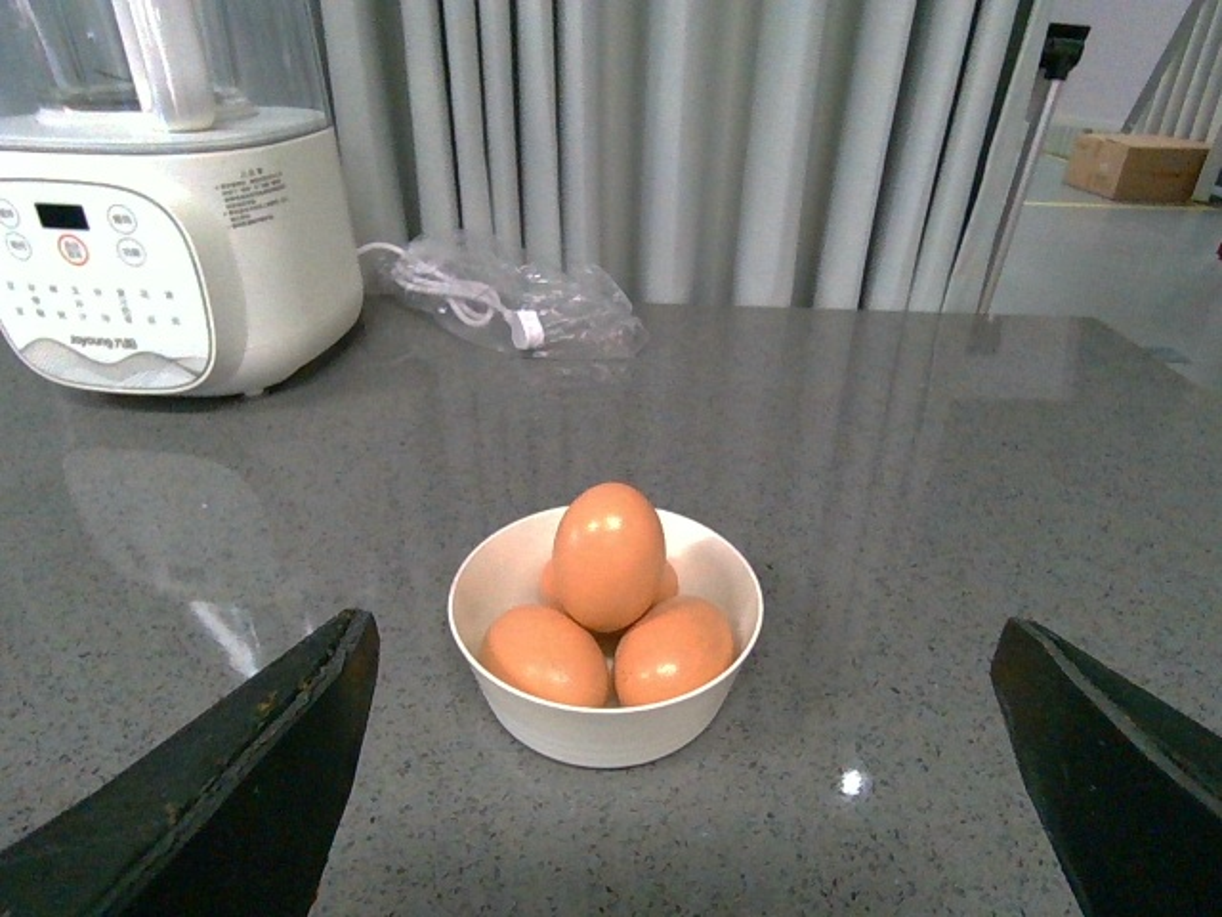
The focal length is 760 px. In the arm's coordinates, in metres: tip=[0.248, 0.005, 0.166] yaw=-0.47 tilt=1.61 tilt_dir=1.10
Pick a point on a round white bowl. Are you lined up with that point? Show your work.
Round white bowl: pixel (606, 717)
Spot straight below the gripper: below the picture
Offset right in the picture ≈ -0.013 m
Offset up in the picture ≈ 0.102 m
Picture right, in the arm's axes = (cos(yaw), sin(yaw)) = (cos(-0.47), sin(-0.47)) = (0.892, -0.453)
Picture up, in the arm's axes = (-sin(yaw), cos(yaw)) = (0.453, 0.892)
Move = offset right × picture right + offset up × picture up = -0.013 × (0.892, -0.453) + 0.102 × (0.453, 0.892) = (0.035, 0.097) m
Goal = tip + move = (0.248, 0.005) + (0.035, 0.097) = (0.283, 0.102) m
Length of the move = √(0.035² + 0.097²) = 0.103 m
Lined up (within 0.02 m)? 0.103 ≥ 0.02, so no
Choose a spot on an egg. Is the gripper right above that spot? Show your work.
Egg: pixel (608, 554)
Spot straight below the gripper: below the picture
Offset right in the picture ≈ -0.011 m
Offset up in the picture ≈ 0.152 m
Picture right, in the arm's axes = (cos(yaw), sin(yaw)) = (cos(-0.47), sin(-0.47)) = (0.892, -0.453)
Picture up, in the arm's axes = (-sin(yaw), cos(yaw)) = (0.453, 0.892)
Move = offset right × picture right + offset up × picture up = -0.011 × (0.892, -0.453) + 0.152 × (0.453, 0.892) = (0.059, 0.141) m
Goal = tip + move = (0.248, 0.005) + (0.059, 0.141) = (0.307, 0.146) m
Length of the move = √(0.059² + 0.141²) = 0.153 m
Lined up (within 0.02 m)? 0.153 ≥ 0.02, so no
